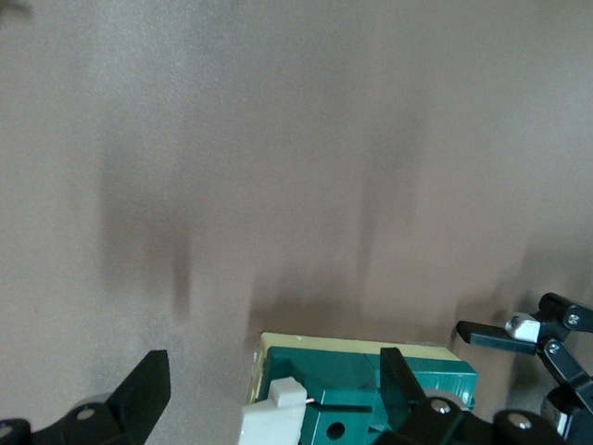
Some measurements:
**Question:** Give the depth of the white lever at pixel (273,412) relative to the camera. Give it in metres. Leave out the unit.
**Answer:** 0.144

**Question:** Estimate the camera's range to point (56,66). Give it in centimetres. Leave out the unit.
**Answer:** 14.7

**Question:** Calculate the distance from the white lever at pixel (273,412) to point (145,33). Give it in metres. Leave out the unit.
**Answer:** 0.168

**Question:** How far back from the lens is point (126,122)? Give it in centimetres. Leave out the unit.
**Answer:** 15.7

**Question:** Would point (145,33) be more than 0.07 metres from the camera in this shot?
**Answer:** Yes.

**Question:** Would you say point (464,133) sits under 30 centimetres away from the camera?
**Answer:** Yes.

